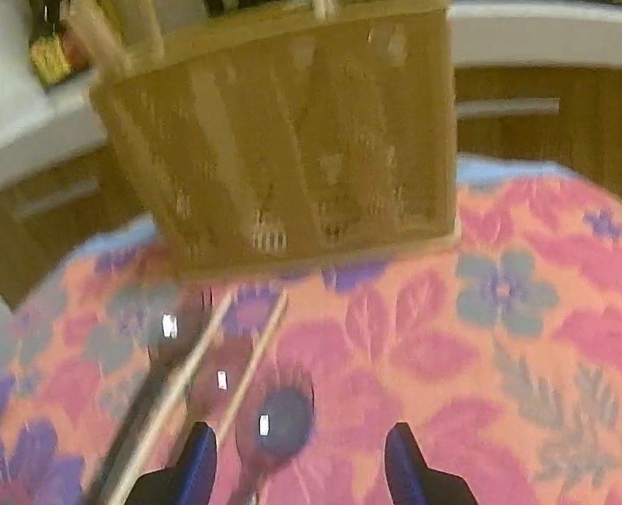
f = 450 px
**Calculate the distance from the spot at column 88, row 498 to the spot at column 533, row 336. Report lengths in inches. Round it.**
roughly 9 inches

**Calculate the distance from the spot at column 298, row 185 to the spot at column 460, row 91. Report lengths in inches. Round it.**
roughly 9 inches

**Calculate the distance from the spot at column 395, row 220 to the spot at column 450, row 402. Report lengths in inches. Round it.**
roughly 4 inches

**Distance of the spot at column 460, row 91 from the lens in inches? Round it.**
15 inches or so.

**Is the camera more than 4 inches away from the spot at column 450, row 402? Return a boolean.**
true

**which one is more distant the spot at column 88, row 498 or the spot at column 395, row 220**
That's the spot at column 395, row 220.

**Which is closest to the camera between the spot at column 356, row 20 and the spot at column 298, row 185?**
The spot at column 356, row 20, it seems.

